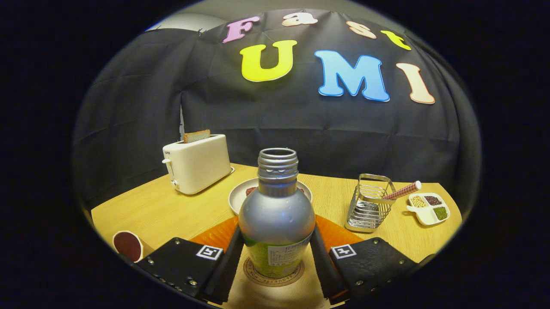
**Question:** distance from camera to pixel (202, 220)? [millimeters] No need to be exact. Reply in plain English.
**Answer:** It's 245 millimetres away.

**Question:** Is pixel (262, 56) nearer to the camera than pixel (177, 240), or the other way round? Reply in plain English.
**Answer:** Pixel (177, 240) is nearer.

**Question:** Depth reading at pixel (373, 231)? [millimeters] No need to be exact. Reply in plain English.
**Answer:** The depth is 183 millimetres.

